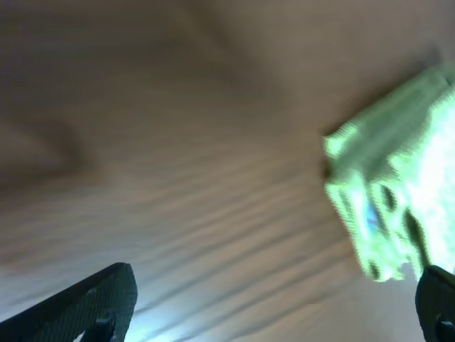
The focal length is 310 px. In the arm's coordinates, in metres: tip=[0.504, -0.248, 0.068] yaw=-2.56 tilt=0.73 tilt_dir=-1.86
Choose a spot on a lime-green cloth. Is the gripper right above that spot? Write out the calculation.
Lime-green cloth: at (415, 186)
Going straight down, the gripper lands at: (188, 235)
Gap right in the image ≈ 0.126 m
Gap up in the image ≈ 0.025 m
Image right, in the arm's axes = (cos(yaw), sin(yaw)) = (cos(-2.56), sin(-2.56)) = (-0.836, -0.549)
Image up, in the arm's axes = (-sin(yaw), cos(yaw)) = (0.549, -0.836)
Move = gap right * image right + gap up * image up = 0.126 * (-0.836, -0.549) + 0.025 * (0.549, -0.836) = (-0.092, -0.090) m
Target = tip + move = (0.504, -0.248) + (-0.092, -0.090) = (0.412, -0.338) m
Length of the move = sqrt((-0.092)^2 + (-0.090)^2) = 0.129 m
Lined up (within 0.02 m)? 0.129 >= 0.02, so no
